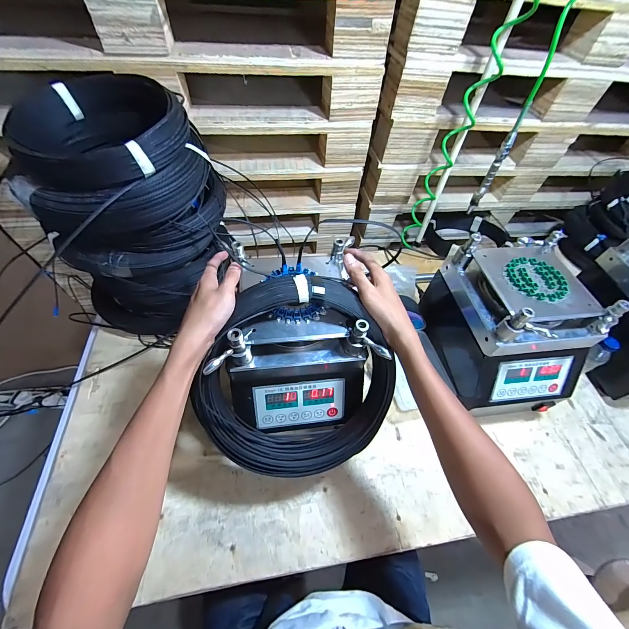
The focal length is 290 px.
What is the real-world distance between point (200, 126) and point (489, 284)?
2.359 ft

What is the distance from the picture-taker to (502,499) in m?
0.309

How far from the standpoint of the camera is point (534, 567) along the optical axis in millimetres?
258

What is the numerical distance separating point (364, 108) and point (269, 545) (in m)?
0.954

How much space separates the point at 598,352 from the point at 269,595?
815 mm

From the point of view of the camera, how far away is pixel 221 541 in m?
0.487

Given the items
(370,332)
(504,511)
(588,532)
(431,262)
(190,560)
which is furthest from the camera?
(588,532)

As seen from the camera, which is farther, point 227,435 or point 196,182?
point 196,182

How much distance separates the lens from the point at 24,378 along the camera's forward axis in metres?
1.394

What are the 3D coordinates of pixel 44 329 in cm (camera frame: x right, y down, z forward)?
(-119.5, 6.8, 127.0)

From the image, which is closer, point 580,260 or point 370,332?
point 370,332

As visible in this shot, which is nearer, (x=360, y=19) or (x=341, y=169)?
(x=360, y=19)

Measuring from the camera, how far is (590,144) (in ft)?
3.499

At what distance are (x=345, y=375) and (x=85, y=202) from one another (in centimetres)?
51.0

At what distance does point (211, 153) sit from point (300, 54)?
1.085 ft

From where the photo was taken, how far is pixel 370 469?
0.572m

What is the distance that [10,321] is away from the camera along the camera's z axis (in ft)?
3.853

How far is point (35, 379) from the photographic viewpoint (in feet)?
4.689

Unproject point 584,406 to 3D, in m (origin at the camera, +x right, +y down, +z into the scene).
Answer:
(0.644, 0.219, 0.685)

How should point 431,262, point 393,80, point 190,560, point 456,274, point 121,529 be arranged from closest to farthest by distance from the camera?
point 121,529, point 190,560, point 456,274, point 393,80, point 431,262

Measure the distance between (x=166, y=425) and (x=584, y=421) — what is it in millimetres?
861

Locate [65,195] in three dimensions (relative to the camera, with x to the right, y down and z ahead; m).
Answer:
(-0.401, -0.192, 0.462)

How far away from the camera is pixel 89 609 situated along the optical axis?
9.49 inches
